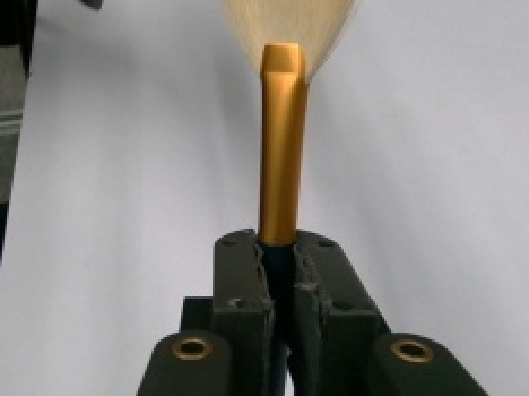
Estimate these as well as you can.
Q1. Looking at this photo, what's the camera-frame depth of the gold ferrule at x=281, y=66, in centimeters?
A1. approx. 8.3 centimeters

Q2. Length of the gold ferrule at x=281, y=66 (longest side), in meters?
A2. approx. 0.036 meters

